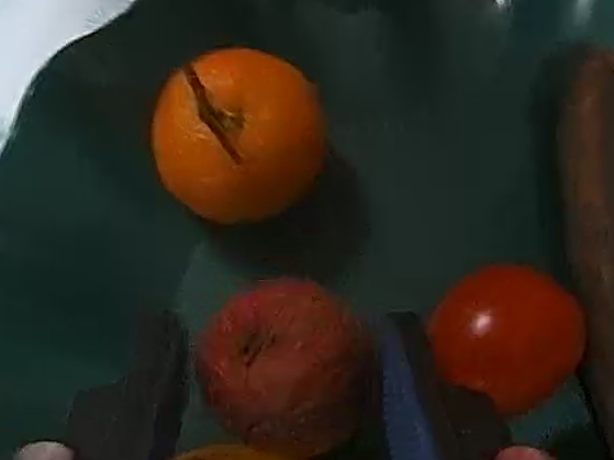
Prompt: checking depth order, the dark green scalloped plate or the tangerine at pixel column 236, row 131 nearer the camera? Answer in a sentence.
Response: Of the dark green scalloped plate and the tangerine at pixel column 236, row 131, the lower depth value goes to the tangerine.

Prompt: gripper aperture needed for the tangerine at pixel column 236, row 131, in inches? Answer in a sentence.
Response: In reality, the tangerine at pixel column 236, row 131 is 1.5in wide.

